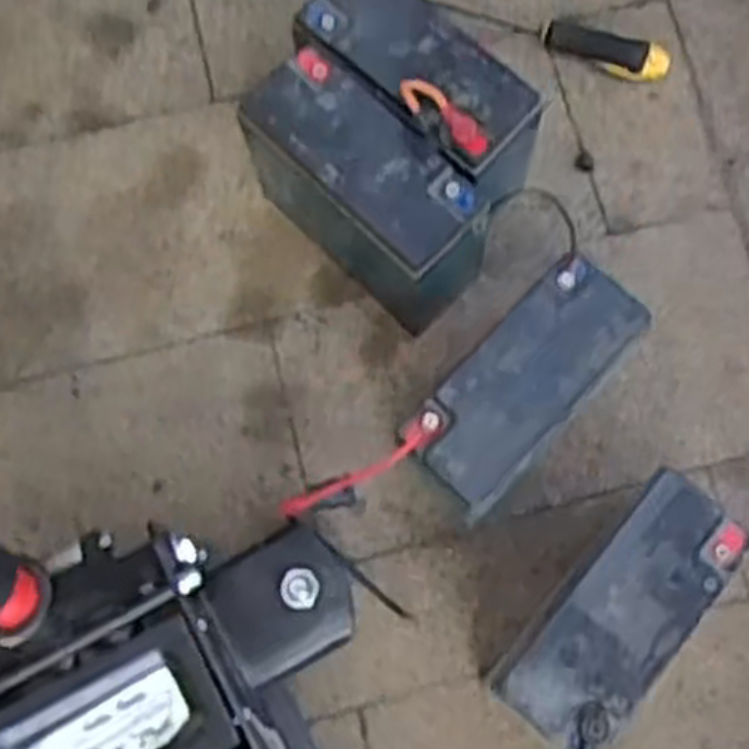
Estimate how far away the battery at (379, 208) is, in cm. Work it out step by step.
Endpoints: (255, 86), (467, 288)
True span ≈ 21.5 cm
Span in pixels = √((467 - 255)² + (288 - 86)²) = 293 px
Focal length ≈ 1160 px
Depth = focal length × true span / span in pixels = 1160 × 21.5 / 293 = 85.1 cm
